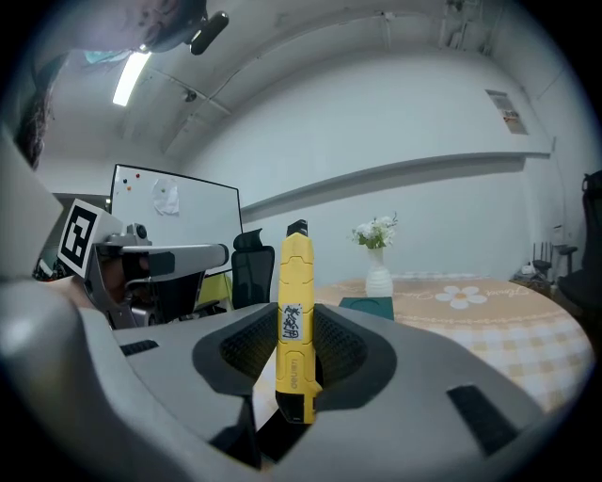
Would you say the spot at pixel (340, 353) sits under 40 millimeters away from the camera? Format: JSON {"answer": false}
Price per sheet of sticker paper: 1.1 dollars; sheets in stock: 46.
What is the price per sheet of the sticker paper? The sticker paper costs 1.1 dollars per sheet.
From the camera's point of view, is the yellow utility knife at (294, 315) or the spot at pixel (339, 278) farther away? Format: JSON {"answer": "spot at pixel (339, 278)"}
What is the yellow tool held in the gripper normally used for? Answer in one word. Cutting
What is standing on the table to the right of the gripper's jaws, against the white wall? It is a white vase with white flowers in it.
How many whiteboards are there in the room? There is one whiteboard.
Find how much deeper the spot at pixel (388, 168) is than the spot at pixel (382, 219) in this image. In millimetres, please. Format: JSON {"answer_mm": 560}
